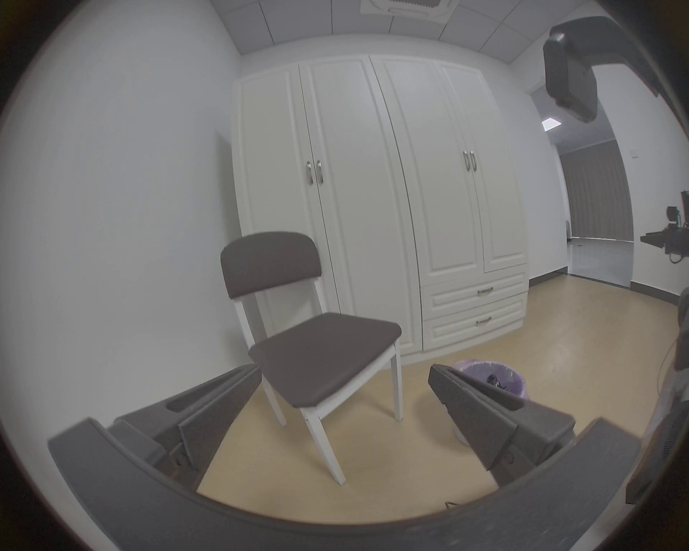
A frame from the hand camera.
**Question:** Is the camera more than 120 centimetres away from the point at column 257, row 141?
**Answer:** nope

